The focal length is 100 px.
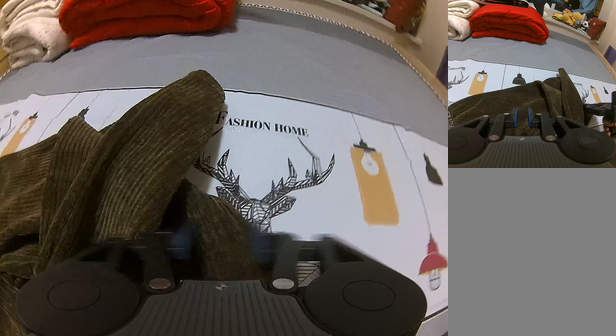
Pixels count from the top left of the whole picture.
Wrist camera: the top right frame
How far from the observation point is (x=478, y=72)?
376mm

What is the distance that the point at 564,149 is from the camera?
0.158 feet

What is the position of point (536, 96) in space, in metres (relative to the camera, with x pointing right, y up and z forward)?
(0.014, -0.040, 0.323)

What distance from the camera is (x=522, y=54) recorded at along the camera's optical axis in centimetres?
54.4

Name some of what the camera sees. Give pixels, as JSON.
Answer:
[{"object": "pants", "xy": [520, 98]}]

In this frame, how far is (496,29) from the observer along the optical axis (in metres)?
0.572

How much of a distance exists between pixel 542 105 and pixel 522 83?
0.140 m

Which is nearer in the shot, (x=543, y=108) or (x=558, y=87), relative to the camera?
(x=543, y=108)

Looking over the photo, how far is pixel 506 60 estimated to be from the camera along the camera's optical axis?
47.4cm

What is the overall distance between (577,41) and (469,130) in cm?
138.6

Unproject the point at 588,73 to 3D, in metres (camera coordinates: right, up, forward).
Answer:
(0.423, 0.078, 0.622)

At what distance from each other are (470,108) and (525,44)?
557 millimetres

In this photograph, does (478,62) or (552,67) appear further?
(552,67)

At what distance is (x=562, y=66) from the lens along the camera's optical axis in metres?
0.571

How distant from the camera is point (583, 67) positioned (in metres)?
0.650

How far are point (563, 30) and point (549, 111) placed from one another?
1175 millimetres

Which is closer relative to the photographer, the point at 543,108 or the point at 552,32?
the point at 543,108

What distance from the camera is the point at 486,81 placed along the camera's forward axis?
35.9cm
